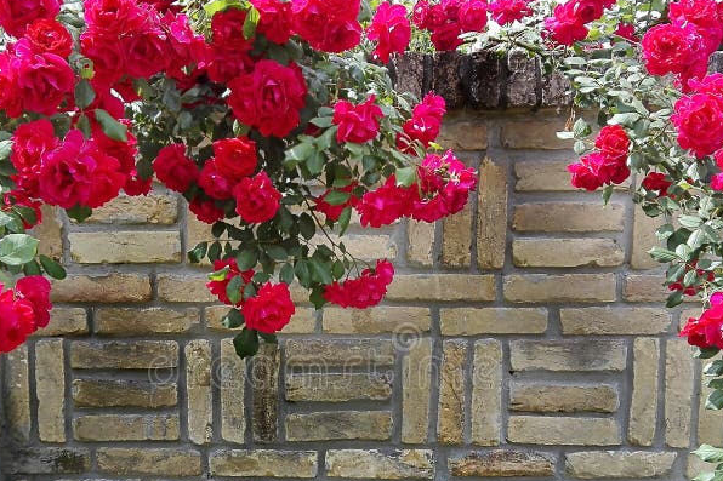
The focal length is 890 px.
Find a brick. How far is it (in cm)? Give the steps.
Position in the image: (567, 356)
Edges: (510, 355), (626, 358)
Size in pixels = sqrt((626 - 510)^2 + (358 - 355)^2) = 116 px
True size: about 19.3 cm
Distance = focal length * true size / size in pixels = 890 * 19.3 / 116 = 148.1 cm
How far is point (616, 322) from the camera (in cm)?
146.4
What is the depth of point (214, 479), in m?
1.506
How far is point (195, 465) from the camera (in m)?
1.502
